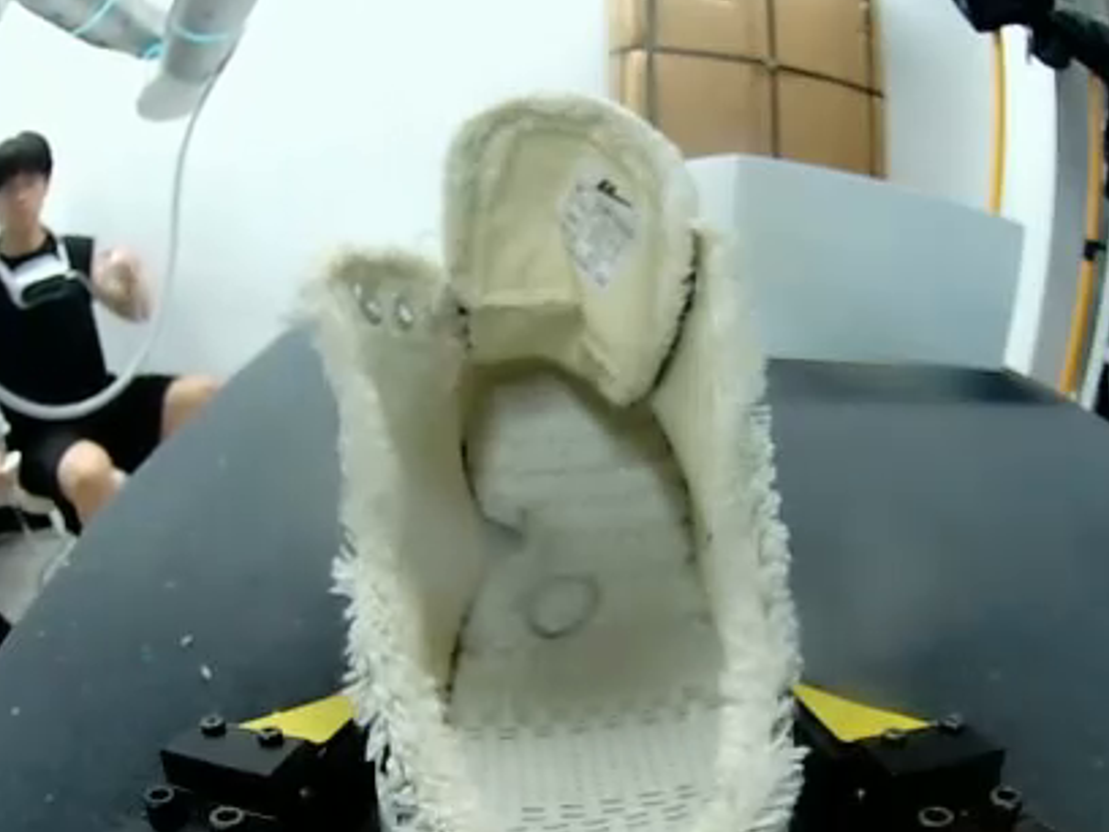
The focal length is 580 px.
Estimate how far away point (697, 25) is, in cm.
111.4
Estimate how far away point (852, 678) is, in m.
0.134
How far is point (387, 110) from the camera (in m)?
1.209
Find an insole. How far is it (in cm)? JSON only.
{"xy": [583, 705], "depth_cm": 11.3}
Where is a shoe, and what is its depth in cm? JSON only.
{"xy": [572, 629], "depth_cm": 13.2}
